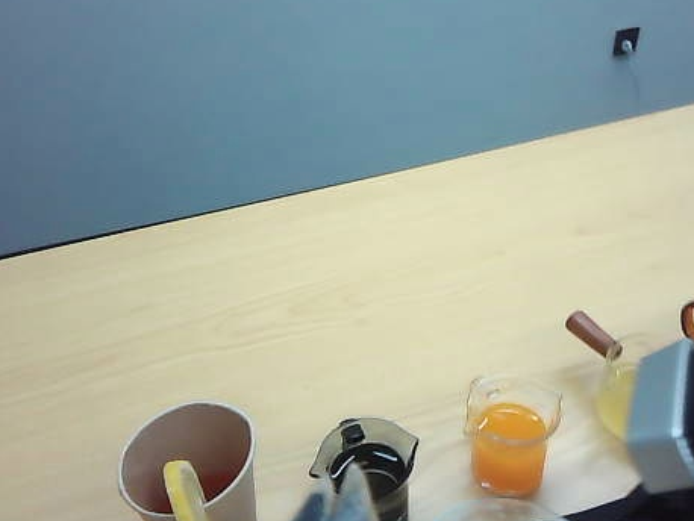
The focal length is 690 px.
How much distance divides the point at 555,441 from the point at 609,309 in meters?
0.160

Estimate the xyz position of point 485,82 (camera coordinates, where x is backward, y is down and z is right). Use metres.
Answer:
(-2.083, -0.548, 0.426)

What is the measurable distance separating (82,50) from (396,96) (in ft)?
2.727

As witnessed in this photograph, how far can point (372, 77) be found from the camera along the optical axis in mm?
1917

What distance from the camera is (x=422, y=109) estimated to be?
2046mm

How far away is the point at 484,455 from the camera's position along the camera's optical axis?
453 millimetres

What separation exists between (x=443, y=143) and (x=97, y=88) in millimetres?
1011

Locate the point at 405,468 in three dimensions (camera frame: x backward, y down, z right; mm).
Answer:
(-421, 127, 36)

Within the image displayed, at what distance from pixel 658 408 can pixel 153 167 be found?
1712mm

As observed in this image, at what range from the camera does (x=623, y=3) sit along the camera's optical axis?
212.7cm

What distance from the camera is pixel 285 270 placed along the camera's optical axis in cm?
67.8

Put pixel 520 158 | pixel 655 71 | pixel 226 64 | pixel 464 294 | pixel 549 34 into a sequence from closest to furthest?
pixel 464 294 < pixel 520 158 < pixel 226 64 < pixel 549 34 < pixel 655 71

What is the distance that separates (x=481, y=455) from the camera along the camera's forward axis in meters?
0.456

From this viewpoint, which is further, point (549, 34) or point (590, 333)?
point (549, 34)

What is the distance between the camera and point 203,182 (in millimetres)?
1903

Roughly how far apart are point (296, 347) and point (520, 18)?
1717 mm

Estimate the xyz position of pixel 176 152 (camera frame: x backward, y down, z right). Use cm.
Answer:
(-182.3, -28.2, -44.1)

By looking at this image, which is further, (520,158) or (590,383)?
(520,158)

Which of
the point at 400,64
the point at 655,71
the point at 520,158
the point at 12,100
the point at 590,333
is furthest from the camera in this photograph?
the point at 655,71

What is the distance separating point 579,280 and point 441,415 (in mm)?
210

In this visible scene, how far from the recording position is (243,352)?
59.1cm

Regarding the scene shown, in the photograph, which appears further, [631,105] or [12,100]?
[631,105]

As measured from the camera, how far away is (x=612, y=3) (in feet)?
6.922
